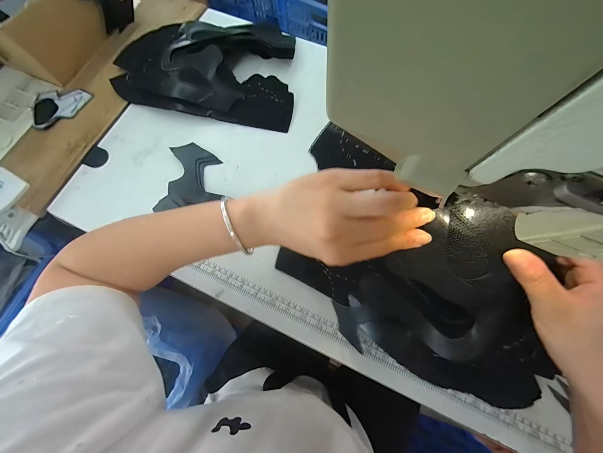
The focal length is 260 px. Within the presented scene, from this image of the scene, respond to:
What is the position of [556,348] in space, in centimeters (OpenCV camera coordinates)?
(20.1, 9.6, 20.4)

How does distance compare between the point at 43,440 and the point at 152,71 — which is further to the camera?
the point at 152,71

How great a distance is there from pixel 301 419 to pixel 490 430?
0.861ft

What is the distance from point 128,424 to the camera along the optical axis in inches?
7.21

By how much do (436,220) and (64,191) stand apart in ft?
2.023

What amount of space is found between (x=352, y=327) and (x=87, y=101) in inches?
26.66

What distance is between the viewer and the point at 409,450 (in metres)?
0.675

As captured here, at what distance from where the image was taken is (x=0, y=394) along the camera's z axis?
16.6 centimetres

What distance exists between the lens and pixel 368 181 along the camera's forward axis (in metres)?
0.192

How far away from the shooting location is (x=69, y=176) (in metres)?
0.486

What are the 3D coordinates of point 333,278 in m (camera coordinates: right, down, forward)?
(0.046, 0.075, 0.372)

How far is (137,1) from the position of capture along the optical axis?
60.7cm

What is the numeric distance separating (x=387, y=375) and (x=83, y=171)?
0.634 meters

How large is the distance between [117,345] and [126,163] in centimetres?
37.7

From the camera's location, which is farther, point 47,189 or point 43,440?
point 47,189

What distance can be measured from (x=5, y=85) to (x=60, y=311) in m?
0.726

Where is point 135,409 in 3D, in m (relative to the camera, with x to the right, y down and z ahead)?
(-0.126, 0.139, 0.197)

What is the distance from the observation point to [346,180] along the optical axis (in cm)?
19.7

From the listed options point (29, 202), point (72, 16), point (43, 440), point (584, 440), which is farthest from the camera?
point (72, 16)

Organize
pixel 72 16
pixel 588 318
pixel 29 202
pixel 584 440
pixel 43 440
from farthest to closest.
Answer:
pixel 72 16
pixel 29 202
pixel 584 440
pixel 588 318
pixel 43 440

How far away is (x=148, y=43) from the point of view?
539 mm

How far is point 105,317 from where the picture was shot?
9.08 inches

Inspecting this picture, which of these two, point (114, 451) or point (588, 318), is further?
point (588, 318)
